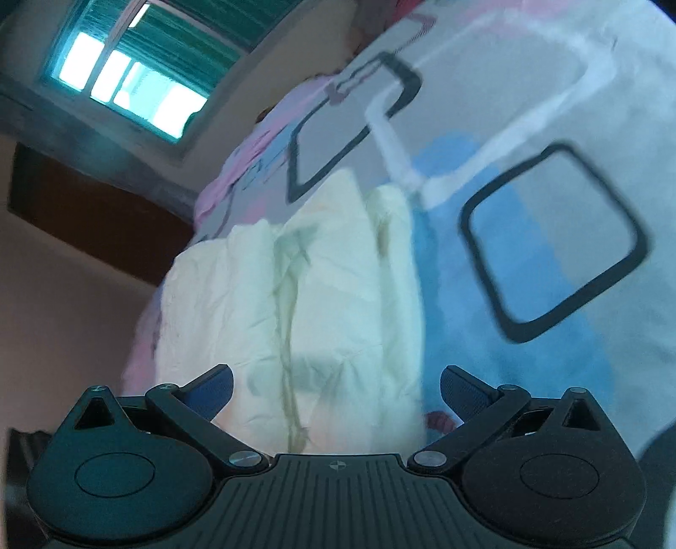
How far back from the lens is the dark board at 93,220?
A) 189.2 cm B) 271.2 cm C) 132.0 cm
A
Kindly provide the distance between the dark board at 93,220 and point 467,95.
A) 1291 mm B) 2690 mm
B
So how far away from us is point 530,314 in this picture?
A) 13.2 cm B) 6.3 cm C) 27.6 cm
A
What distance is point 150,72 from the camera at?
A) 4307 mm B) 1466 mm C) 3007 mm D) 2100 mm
B
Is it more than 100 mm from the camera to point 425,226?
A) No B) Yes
B
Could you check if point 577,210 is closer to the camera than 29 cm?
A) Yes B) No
A
